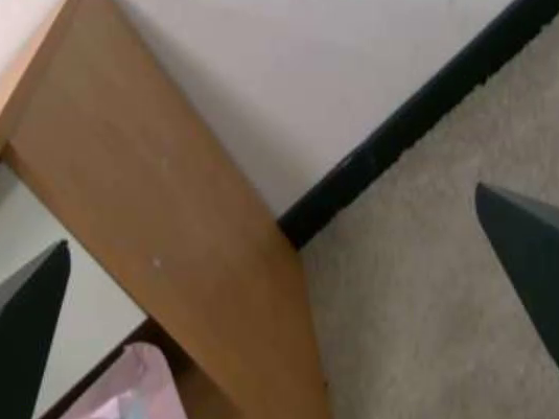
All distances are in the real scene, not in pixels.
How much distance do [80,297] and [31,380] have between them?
12.30 inches

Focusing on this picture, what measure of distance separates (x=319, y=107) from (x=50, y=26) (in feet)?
1.246

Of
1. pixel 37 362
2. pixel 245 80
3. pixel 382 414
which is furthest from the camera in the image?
pixel 245 80

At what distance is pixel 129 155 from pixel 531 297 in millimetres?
415

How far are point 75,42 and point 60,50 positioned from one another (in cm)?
3.5

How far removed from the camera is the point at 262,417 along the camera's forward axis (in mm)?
496

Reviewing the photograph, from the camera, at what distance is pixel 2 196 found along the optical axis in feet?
1.139

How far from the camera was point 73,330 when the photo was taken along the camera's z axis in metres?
0.413

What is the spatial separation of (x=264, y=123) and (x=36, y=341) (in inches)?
24.49

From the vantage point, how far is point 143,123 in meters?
0.529

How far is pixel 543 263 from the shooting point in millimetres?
109

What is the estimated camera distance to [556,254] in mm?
104

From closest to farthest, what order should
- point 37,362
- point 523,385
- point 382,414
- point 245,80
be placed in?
point 37,362
point 523,385
point 382,414
point 245,80

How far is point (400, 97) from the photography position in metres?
0.727

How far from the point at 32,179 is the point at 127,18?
322mm

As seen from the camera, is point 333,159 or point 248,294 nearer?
point 248,294

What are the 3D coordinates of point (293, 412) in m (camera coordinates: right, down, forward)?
(0.013, 0.158, 0.548)

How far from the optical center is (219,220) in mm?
601

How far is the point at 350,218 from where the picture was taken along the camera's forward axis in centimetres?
77.4

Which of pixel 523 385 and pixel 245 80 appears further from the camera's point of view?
pixel 245 80

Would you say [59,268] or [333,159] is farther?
[333,159]

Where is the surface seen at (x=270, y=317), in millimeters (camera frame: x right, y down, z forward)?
(-12, 93, 604)

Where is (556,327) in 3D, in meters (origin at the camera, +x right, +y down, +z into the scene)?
(0.055, 0.017, 0.107)
